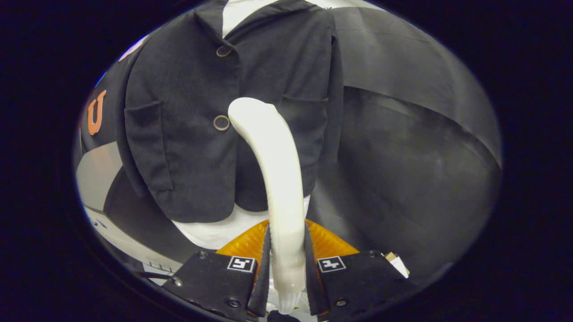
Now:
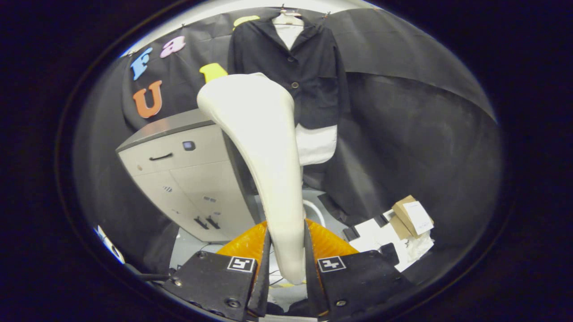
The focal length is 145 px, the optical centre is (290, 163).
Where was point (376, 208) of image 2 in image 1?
hidden
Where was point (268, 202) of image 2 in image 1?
moved
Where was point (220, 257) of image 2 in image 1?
on the gripper
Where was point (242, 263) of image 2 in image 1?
on the gripper
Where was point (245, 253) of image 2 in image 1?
on the gripper
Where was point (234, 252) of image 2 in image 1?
on the gripper
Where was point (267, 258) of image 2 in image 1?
on the gripper
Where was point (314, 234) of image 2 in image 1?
on the gripper
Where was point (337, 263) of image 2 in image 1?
on the gripper
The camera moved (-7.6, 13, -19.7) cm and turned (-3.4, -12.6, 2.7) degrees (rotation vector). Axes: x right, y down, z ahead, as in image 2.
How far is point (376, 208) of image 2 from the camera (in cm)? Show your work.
Match in image 1: hidden, so can't triangulate
Depth by eye ≈ 71.5 cm
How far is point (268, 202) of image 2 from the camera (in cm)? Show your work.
Match in image 1: it moved, so can't triangulate
Depth by eye ≈ 10.9 cm
